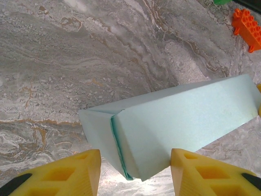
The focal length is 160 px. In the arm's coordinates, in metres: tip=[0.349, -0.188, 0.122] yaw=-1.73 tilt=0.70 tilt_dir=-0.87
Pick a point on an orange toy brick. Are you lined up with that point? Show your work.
Orange toy brick: pixel (246, 29)
Where the gripper would land if it went straight down: (134, 158)
Gap right in the picture ~ 0.304 m
Gap up in the picture ~ 0.188 m
Picture right, in the arm's axes = (cos(yaw), sin(yaw)) = (cos(-1.73), sin(-1.73)) = (-0.159, -0.987)
Picture up, in the arm's axes = (-sin(yaw), cos(yaw)) = (0.987, -0.159)
Move = gap right * picture right + gap up * picture up = 0.304 * (-0.159, -0.987) + 0.188 * (0.987, -0.159) = (0.137, -0.330) m
Target = tip + move = (0.349, -0.188) + (0.137, -0.330) = (0.486, -0.518) m
Length of the move = sqrt(0.137**2 + (-0.330)**2) = 0.357 m
Lined up (within 0.02 m)? 0.357 >= 0.02, so no
